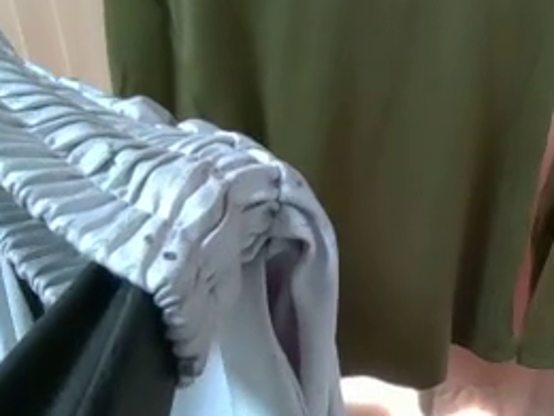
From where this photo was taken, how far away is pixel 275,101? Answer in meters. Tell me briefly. Maybe 0.665 m.
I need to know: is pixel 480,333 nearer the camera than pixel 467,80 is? no
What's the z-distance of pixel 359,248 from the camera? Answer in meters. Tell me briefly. Roughly 0.734 m from the viewpoint.
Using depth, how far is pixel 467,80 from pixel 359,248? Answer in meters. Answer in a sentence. I get 0.207 m.
